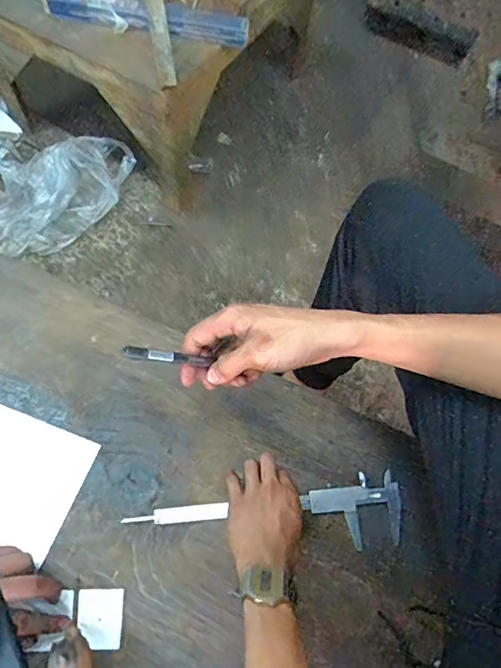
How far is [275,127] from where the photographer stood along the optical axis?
3.878 feet

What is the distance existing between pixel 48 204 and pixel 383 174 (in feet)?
2.516

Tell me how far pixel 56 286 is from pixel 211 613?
0.462 meters

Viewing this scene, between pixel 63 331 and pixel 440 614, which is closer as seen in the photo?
pixel 440 614

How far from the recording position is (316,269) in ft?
3.363

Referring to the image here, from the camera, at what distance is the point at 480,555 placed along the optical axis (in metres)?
0.494

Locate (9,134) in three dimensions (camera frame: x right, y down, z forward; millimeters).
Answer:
(-571, -472, 1117)

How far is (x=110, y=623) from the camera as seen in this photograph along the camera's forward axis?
50.0 cm

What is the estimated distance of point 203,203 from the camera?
3.460 ft

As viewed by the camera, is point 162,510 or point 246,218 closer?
point 162,510

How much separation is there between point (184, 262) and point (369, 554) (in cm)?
69.2

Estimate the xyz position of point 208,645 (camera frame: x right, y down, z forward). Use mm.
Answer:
(-44, 326, 495)

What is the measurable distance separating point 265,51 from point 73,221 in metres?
0.603

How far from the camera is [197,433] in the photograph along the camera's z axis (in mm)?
585

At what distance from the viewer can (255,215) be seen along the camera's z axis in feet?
3.499

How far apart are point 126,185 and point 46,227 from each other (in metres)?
0.202

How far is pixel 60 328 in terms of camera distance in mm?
638

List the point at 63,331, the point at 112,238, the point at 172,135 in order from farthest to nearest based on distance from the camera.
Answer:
the point at 112,238 → the point at 172,135 → the point at 63,331

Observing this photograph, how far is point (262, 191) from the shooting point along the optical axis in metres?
1.109

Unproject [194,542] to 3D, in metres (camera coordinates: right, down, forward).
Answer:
(-0.063, 0.236, 0.533)

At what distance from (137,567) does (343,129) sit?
977 millimetres

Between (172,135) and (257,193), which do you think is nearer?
(172,135)

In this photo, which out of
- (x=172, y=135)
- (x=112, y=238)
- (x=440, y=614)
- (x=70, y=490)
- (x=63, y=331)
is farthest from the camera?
(x=112, y=238)
